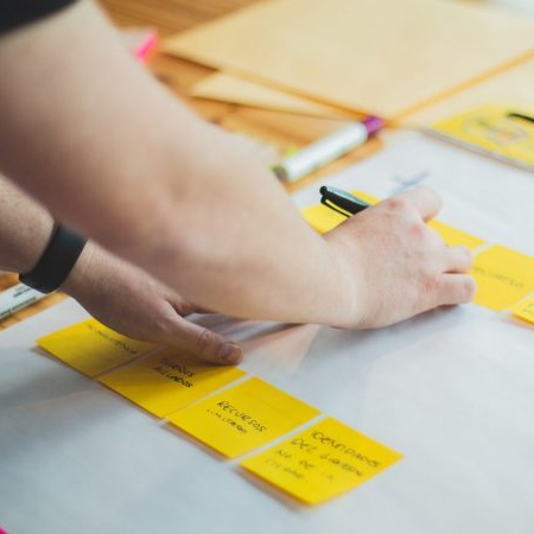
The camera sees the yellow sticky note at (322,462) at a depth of 86.7 cm.
